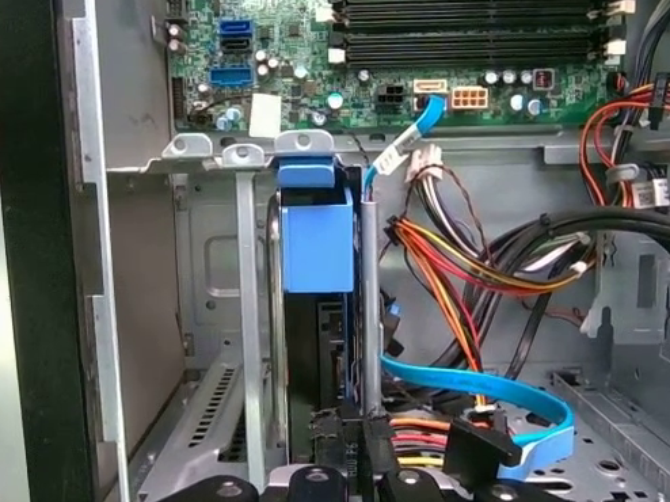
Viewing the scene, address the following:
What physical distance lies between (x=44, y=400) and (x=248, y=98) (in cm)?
19.0

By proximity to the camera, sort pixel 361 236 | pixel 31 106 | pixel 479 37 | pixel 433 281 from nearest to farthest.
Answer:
1. pixel 31 106
2. pixel 361 236
3. pixel 433 281
4. pixel 479 37

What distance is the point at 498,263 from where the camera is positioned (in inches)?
10.39

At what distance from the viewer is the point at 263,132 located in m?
0.24

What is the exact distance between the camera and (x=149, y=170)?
166mm

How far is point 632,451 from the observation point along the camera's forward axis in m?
0.24

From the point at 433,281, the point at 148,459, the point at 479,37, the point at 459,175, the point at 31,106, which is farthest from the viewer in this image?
the point at 459,175

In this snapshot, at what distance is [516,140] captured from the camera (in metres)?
0.30

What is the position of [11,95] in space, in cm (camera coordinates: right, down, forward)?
(-8.5, -4.1, 13.5)

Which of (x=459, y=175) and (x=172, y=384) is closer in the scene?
(x=172, y=384)

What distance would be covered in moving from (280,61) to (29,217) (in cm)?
18.1

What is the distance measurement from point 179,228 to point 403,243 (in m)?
0.13

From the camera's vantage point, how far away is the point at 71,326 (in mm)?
145

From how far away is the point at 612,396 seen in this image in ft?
1.02

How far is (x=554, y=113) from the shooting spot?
29.5cm

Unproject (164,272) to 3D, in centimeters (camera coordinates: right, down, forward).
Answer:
(-9.3, 1.1, 28.7)

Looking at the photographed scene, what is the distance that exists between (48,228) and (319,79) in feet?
0.60

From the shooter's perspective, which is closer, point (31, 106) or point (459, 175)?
point (31, 106)

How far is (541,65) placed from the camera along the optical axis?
0.945 ft

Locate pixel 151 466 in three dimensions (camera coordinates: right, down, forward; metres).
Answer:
(-0.071, 0.083, 0.205)

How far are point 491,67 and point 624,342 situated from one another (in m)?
0.15

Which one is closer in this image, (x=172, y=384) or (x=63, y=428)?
(x=63, y=428)

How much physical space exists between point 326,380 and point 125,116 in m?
0.14
